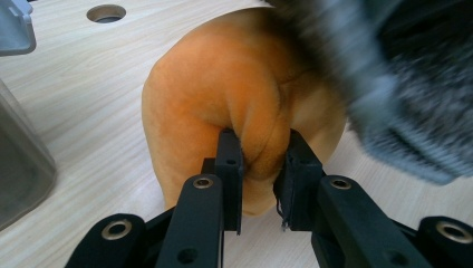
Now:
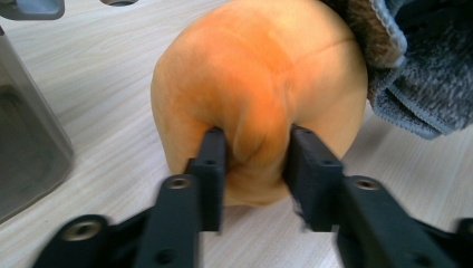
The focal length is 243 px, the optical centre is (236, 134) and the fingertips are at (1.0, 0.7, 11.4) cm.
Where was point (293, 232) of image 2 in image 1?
[264, 242]
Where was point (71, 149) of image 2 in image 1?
[54, 166]
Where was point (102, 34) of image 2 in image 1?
[88, 51]
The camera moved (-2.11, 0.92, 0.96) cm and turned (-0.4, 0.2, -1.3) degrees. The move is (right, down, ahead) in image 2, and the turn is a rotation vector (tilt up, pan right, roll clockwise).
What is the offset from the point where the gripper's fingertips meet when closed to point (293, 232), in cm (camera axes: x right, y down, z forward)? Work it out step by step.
Match in image 1: (264, 242)
Lens distortion: small
With the camera's turn undone = (264, 242) rotated by (0.4, -0.2, 1.3) degrees = (261, 241)
Parallax in x = 261 − 293 = -32 px
Pixels from centre = 261 − 236 = 25 px
Depth = (focal length × move right − pixels from centre × move ahead) ÷ parallax = (243 × (-2.11) − 25 × 0.96) ÷ (-32) = (-512.73 − 24) ÷ (-32) = -536.73 ÷ (-32) = 16.8 cm
Right of the camera = (x − centre x) × depth ÷ focal length = (293 − 236) × 16.8 ÷ 243 = 3.9 cm
Down from the camera = (y − centre y) × depth ÷ focal length = (232 − 134) × 16.8 ÷ 243 = 6.8 cm
Offset = (right, down, depth) − fingertips = (3.9, 6.8, 16.8) − (1.0, 0.7, 11.4) = (2.9, 6.1, 5.4) cm
Is that point where the fingertips would close? no
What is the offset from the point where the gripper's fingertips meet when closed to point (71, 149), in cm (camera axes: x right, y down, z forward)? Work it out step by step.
Match in image 1: (54, 166)
Lens distortion: small
With the camera's turn undone = (54, 166) rotated by (0.4, -0.2, 1.3) degrees = (52, 160)
Parallax in x = 52 − 71 = -19 px
Pixels from centre = 52 − 236 = -184 px
Depth = (focal length × move right − pixels from centre × move ahead) ÷ parallax = (243 × (-2.11) − (-184) × 0.96) ÷ (-19) = (-512.73 − (-176.64)) ÷ (-19) = -336.09 ÷ (-19) = 17.7 cm
Right of the camera = (x − centre x) × depth ÷ focal length = (71 − 236) × 17.7 ÷ 243 = -12.0 cm
Down from the camera = (y − centre y) × depth ÷ focal length = (149 − 134) × 17.7 ÷ 243 = 1.1 cm
Offset = (right, down, depth) − fingertips = (-12.0, 1.1, 17.7) − (1.0, 0.7, 11.4) = (-13.0, 0.4, 6.3) cm
Is that point where the fingertips would close? no
